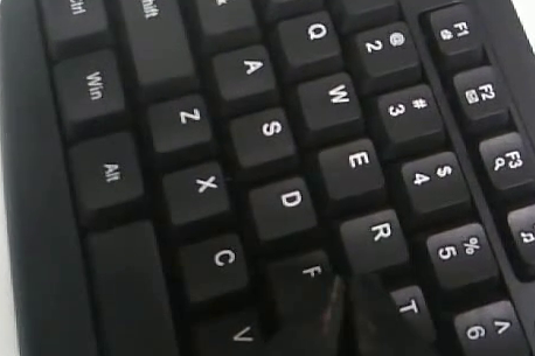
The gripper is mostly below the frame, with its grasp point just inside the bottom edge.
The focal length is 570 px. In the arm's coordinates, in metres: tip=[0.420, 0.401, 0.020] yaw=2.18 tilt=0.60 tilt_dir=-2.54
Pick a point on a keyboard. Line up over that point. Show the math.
Keyboard: pixel (131, 301)
Where the gripper would land: (344, 344)
Gap right in the image ≈ -0.050 m
Gap up in the image ≈ 0.009 m
Image right, in the arm's axes = (cos(yaw), sin(yaw)) = (cos(2.18), sin(2.18)) = (-0.572, 0.820)
Image up, in the arm's axes = (-sin(yaw), cos(yaw)) = (-0.820, -0.572)
Move = gap right · image right + gap up · image up = -0.050 · (-0.572, 0.820) + 0.009 · (-0.820, -0.572) = (0.021, -0.046) m
New position = tip + move = (0.420, 0.401) + (0.021, -0.046) = (0.441, 0.355) m
Length of the move = √(0.021² + (-0.046)²) = 0.051 m
Lined up before the move (within 0.02 m)? 0.051 ≥ 0.02, so no
